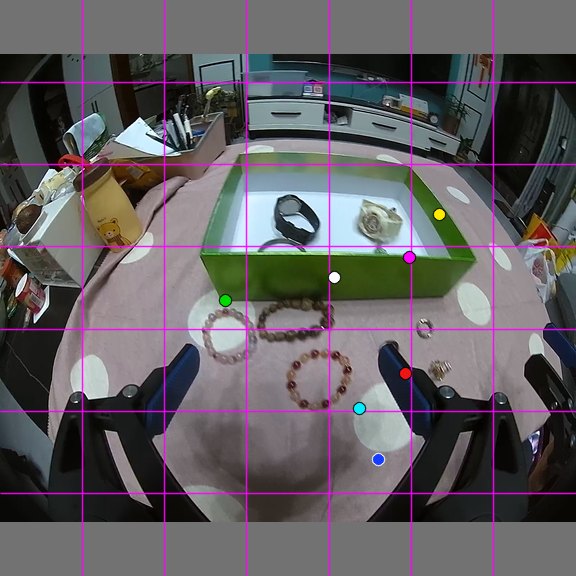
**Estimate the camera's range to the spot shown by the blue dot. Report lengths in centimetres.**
about 13.7cm

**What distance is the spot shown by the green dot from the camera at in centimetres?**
about 22.9cm

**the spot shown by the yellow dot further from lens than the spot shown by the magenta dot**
yes

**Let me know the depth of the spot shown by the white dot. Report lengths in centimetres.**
about 19.5cm

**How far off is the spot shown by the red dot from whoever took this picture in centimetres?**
about 8.0cm

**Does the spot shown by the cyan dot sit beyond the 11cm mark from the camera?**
yes

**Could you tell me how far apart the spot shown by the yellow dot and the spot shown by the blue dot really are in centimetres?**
about 29.2cm

